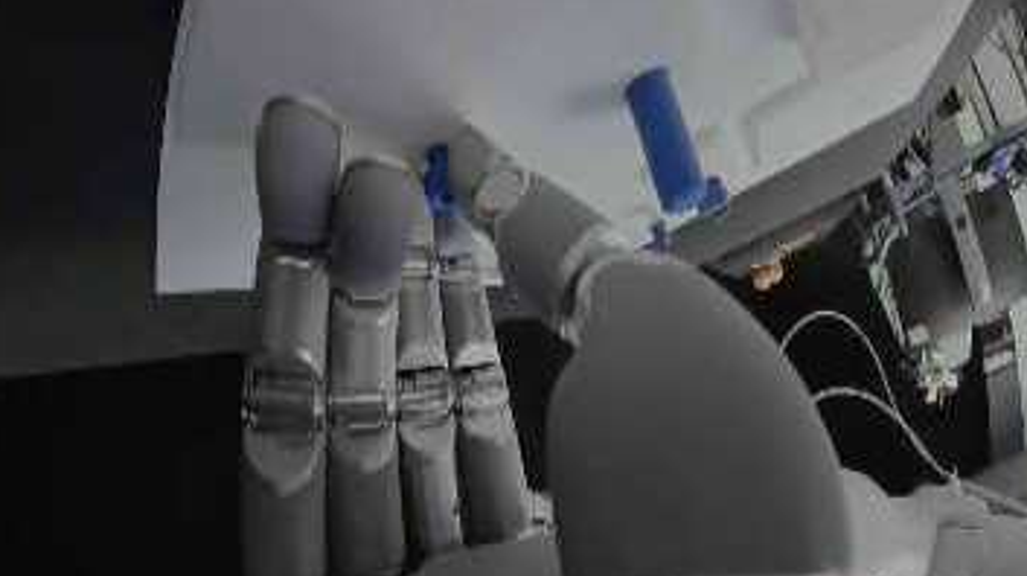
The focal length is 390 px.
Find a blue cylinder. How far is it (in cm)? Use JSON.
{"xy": [656, 109], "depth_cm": 10.6}
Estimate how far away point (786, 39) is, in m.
0.130
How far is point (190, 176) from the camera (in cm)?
9.5
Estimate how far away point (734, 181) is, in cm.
27.8
